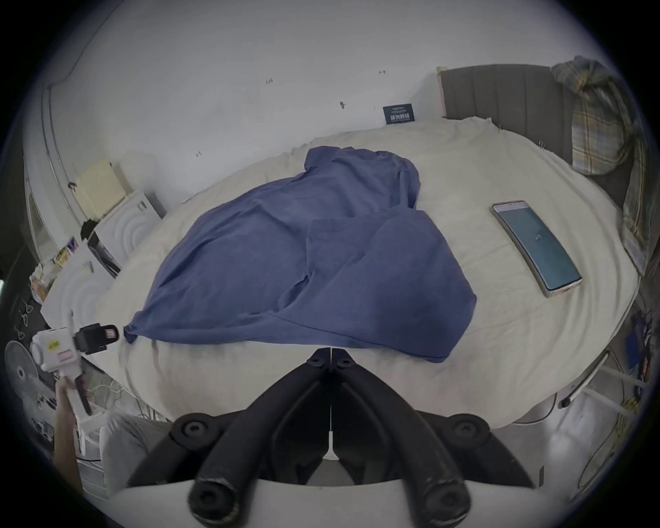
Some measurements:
the spot at pixel column 214, row 336 observed depth (centimeters): 21.2
the spot at pixel column 264, row 149 observed depth (centimeters): 102.7
the spot at pixel column 236, row 377 observed depth (centimeters): 17.8
the spot at pixel column 436, row 136 observed depth (centimeters): 48.7
the spot at pixel column 472, row 375 observed depth (centimeters): 11.8
